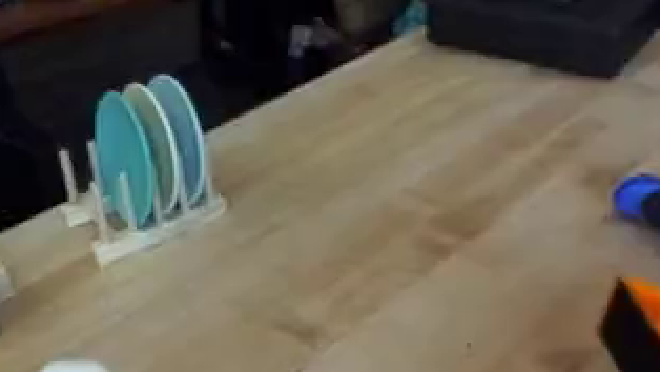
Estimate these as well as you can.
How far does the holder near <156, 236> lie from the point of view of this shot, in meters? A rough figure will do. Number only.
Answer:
0.64
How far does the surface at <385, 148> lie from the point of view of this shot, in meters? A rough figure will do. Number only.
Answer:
0.78
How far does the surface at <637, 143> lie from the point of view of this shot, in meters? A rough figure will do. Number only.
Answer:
0.77
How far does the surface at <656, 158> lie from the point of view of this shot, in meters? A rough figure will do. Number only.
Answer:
0.75
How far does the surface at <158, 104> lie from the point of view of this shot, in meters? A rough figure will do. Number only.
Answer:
0.62
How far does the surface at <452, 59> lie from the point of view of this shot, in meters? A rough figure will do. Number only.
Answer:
0.95
